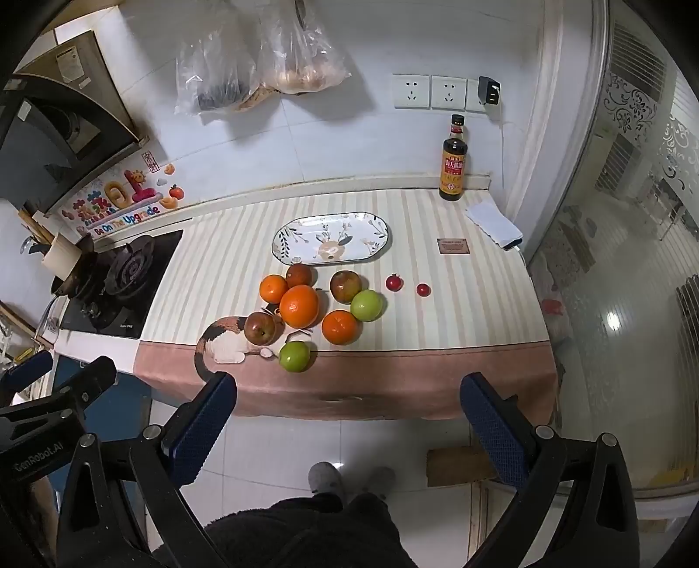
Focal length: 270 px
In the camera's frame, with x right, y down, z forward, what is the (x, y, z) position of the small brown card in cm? (23.4, -12.1, 59.6)
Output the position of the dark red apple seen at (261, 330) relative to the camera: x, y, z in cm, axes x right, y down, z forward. (-16.2, 6.3, 48.5)
